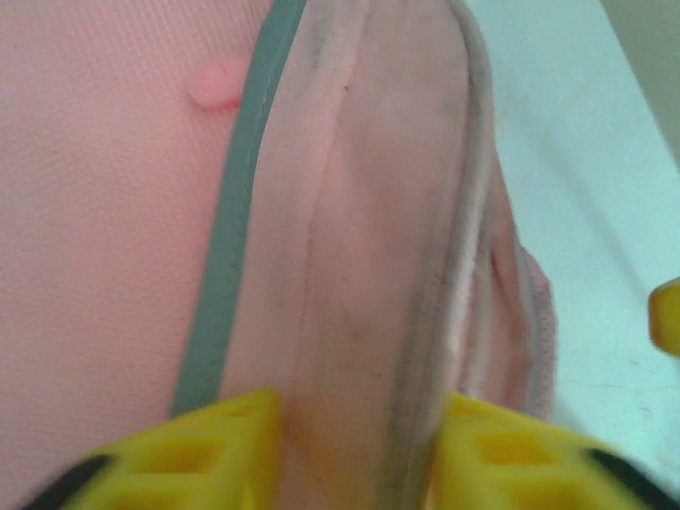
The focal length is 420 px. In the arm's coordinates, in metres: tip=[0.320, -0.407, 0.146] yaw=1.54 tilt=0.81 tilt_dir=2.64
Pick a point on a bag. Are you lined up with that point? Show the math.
Bag: pixel (355, 236)
Spot straight below the gripper: (348, 407)
Error right in the picture ≈ -0.004 m
Error up in the picture ≈ 0.036 m
Picture right, in the arm's axes = (cos(yaw), sin(yaw)) = (cos(1.54), sin(1.54)) = (0.031, 1.000)
Picture up, in the arm's axes = (-sin(yaw), cos(yaw)) = (-1.000, 0.031)
Move = error right × picture right + error up × picture up = -0.004 × (0.031, 1.000) + 0.036 × (-1.000, 0.031) = (-0.036, -0.003) m
Target = tip + move = (0.320, -0.407) + (-0.036, -0.003) = (0.284, -0.410) m
Distance to move = √((-0.036)² + (-0.003)²) = 0.036 m
Lined up (within 0.02 m)? 0.036 ≥ 0.02, so no
